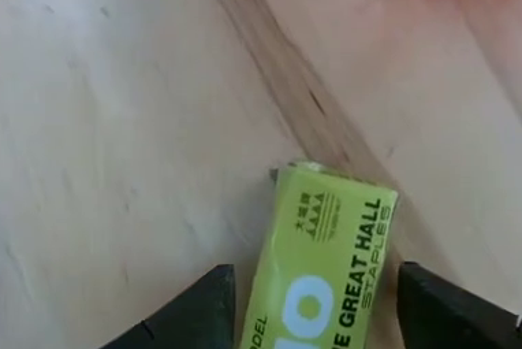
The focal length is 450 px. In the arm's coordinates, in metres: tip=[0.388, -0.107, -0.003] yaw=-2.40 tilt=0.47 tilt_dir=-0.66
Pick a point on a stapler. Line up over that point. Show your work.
Stapler: at (320, 290)
Going straight down, the gripper lands at: (325, 289)
Offset right in the picture ≈ -0.001 m
Offset up in the picture ≈ 0.000 m
Picture right, in the arm's axes = (cos(yaw), sin(yaw)) = (cos(-2.40), sin(-2.40)) = (-0.737, -0.675)
Picture up, in the arm's axes = (-sin(yaw), cos(yaw)) = (0.675, -0.737)
Move = offset right · picture right + offset up · picture up = -0.001 · (-0.737, -0.675) + 0.000 · (0.675, -0.737) = (0.001, 0.001) m
Target = tip + move = (0.388, -0.107) + (0.001, 0.001) = (0.389, -0.106) m
Distance to move = √(0.001² + 0.001²) = 0.001 m
Lined up to begin with (within 0.02 m)? 0.001 < 0.02, so yes
